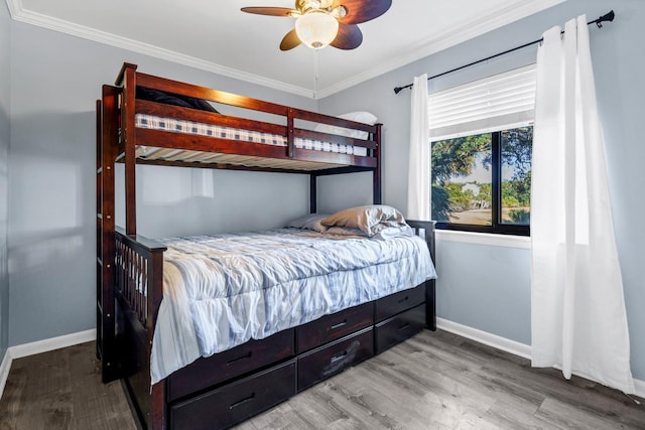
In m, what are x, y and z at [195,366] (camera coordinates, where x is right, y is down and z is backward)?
(-0.55, 0.66, -1.39)

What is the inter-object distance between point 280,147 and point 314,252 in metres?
0.84

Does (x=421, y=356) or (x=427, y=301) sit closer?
(x=421, y=356)

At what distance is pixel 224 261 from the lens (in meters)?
1.55

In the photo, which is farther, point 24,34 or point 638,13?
point 24,34

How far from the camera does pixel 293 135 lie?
2.34 meters

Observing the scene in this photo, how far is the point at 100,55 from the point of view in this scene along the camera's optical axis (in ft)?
8.25

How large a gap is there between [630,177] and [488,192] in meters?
0.85

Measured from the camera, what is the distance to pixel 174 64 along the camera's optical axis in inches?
113

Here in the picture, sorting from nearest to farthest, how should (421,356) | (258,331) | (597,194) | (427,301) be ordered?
(258,331) → (597,194) → (421,356) → (427,301)

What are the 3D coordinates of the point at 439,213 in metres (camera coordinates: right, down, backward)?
(1.05, -0.01, -2.86)

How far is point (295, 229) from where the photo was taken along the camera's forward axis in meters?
3.28

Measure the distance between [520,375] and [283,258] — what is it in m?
1.65

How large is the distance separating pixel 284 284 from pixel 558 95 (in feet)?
6.54

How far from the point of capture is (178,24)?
7.80ft

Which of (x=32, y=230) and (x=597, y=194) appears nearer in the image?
(x=597, y=194)

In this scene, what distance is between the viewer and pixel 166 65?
2834 millimetres

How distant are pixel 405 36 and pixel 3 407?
3.49 metres

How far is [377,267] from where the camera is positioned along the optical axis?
85.8 inches

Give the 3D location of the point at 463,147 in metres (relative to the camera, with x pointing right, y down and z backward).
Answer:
(1.18, -0.57, -2.70)

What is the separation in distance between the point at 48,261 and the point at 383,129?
9.70 ft

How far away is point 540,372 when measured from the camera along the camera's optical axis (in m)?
2.03

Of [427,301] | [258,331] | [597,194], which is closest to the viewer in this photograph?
[258,331]
